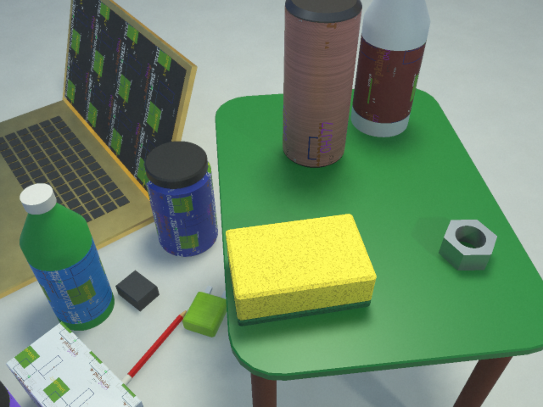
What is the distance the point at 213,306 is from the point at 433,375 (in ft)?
0.84

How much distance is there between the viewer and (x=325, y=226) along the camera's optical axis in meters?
0.35

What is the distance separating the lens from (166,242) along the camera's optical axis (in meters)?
0.67

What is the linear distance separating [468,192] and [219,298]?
12.67 inches

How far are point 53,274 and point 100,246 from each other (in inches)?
6.32

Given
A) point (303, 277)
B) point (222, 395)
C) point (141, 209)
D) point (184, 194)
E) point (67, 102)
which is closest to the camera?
point (303, 277)

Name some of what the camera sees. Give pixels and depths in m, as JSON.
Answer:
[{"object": "laptop", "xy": [94, 131], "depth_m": 0.850}, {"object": "charger", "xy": [205, 313], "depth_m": 0.606}]

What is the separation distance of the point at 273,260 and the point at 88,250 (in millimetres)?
296

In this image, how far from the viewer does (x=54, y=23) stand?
1.16 metres

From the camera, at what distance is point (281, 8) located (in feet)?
3.97

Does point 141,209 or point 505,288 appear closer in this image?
point 505,288

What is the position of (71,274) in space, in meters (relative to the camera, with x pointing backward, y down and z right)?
(-0.545, 0.073, -0.207)

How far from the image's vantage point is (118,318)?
2.050 feet

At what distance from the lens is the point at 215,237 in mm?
700

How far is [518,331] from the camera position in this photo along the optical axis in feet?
1.08

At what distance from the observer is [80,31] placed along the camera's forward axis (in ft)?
2.73

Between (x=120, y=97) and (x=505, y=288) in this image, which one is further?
(x=120, y=97)

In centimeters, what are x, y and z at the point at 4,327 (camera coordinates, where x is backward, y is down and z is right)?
(-61.6, 14.6, -31.3)
